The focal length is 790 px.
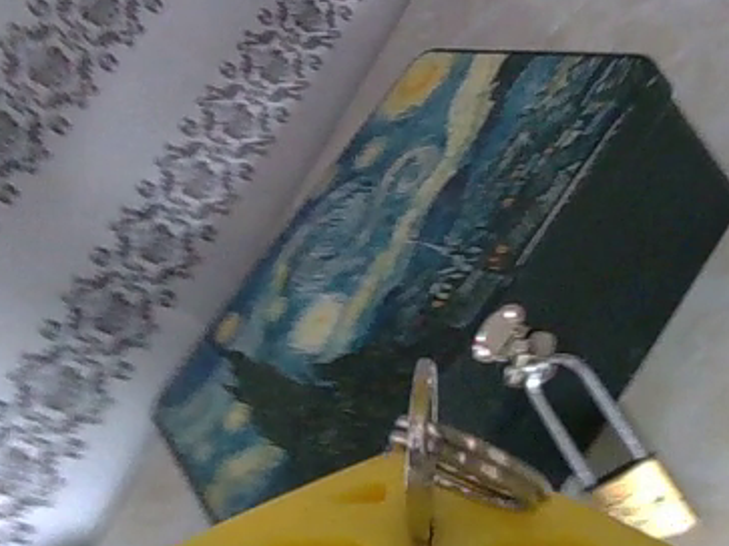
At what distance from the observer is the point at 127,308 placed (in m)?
0.586

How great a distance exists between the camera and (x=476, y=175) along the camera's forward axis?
1.066 ft

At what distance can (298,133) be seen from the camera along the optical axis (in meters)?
0.669

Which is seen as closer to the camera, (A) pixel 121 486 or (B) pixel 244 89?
(A) pixel 121 486

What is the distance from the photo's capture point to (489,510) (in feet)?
0.255

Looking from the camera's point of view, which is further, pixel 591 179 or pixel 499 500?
pixel 591 179

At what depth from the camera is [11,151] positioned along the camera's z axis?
540 mm

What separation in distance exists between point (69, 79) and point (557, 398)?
426 millimetres

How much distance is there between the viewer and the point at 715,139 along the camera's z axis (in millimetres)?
360

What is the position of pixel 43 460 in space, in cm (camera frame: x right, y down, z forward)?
(-21.4, 12.5, 55.4)

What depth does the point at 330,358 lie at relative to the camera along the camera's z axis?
32.6 centimetres

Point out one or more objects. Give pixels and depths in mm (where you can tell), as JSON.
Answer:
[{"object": "key", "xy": [422, 434]}, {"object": "box", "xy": [452, 243], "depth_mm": 310}, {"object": "shackle", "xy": [563, 412], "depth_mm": 301}]

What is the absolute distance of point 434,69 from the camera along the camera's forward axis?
0.408 metres

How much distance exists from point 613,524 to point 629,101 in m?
0.237

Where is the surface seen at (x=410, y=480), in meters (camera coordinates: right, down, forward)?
(0.004, 0.019, 0.075)

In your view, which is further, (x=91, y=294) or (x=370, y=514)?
(x=91, y=294)

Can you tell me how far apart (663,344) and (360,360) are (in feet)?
0.407

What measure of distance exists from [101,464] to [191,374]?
217 mm
